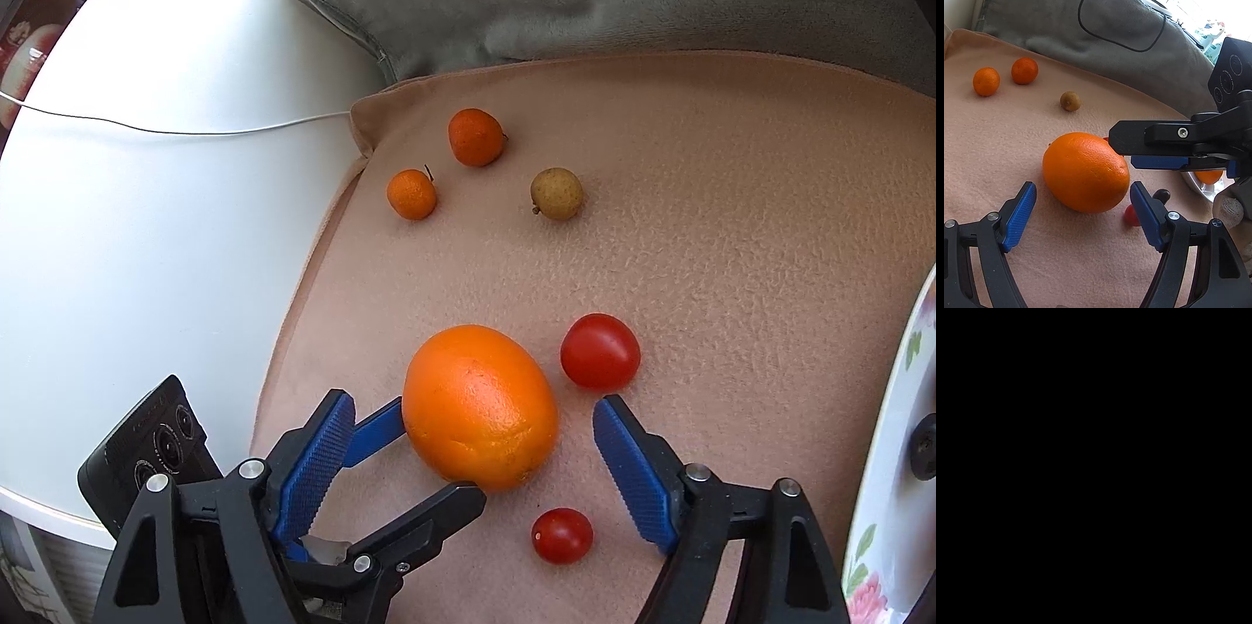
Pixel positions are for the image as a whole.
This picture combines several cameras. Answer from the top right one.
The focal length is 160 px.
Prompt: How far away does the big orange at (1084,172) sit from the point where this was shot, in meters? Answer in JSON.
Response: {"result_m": 0.108}

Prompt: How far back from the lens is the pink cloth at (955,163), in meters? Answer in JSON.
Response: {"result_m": 0.109}

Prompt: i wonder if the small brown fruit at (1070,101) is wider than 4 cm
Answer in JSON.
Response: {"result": false}

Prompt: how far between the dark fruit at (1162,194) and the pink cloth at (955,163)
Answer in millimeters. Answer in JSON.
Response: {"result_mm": 221}

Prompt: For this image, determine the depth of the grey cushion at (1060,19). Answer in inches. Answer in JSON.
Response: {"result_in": 8.8}

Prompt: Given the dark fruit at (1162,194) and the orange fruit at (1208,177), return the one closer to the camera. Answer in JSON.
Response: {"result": "dark fruit"}

